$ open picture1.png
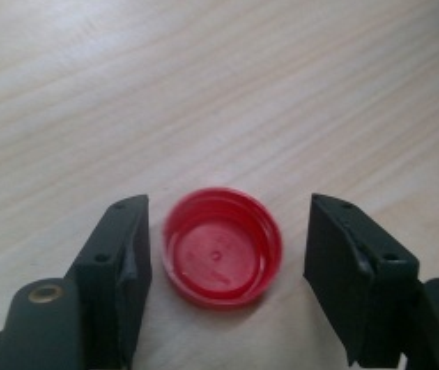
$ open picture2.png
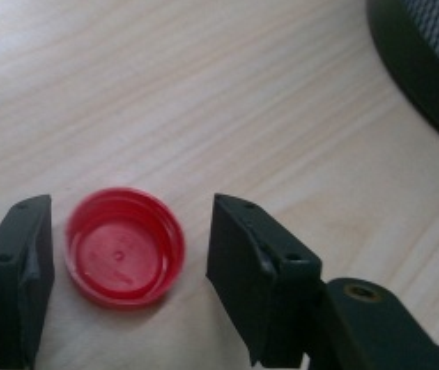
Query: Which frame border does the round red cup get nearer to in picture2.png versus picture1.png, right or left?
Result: left
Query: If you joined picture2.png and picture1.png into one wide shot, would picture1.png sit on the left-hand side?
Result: yes
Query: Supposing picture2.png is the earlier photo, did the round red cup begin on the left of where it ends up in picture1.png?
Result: yes
